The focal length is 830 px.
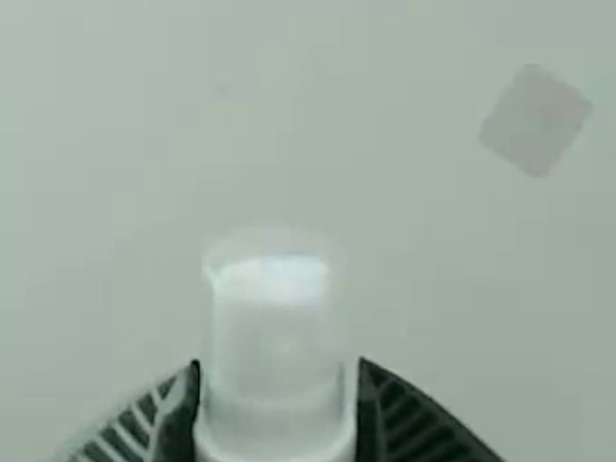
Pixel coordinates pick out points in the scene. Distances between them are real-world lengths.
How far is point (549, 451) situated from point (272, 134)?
0.34 m

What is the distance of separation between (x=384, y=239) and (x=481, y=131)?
0.329 ft

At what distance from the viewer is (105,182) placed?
56.0cm

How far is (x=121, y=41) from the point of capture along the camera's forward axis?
531 millimetres

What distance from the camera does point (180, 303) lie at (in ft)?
1.95

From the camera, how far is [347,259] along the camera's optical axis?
592 mm

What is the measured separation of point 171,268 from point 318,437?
476 millimetres

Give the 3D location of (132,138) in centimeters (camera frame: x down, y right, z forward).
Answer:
(-6.1, -11.6, 55.1)

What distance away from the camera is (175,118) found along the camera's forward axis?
21.59 inches

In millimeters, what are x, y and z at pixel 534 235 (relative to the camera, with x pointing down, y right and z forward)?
(3, 164, 596)

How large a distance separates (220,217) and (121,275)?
8.3 cm

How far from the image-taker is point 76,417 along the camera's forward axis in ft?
2.02

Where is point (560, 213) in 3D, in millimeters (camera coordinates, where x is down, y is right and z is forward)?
(-12, 181, 593)

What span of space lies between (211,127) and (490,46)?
0.626ft

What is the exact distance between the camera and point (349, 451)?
121mm

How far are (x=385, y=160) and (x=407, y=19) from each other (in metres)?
0.09

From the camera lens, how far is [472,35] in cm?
54.2

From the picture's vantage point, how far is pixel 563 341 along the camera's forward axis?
628mm
